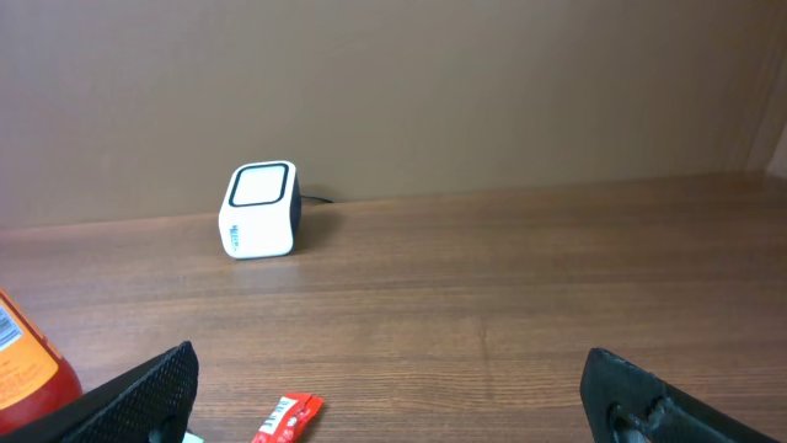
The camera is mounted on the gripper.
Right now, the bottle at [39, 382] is 0.307 m from the gripper tips.
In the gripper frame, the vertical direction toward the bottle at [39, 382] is down.
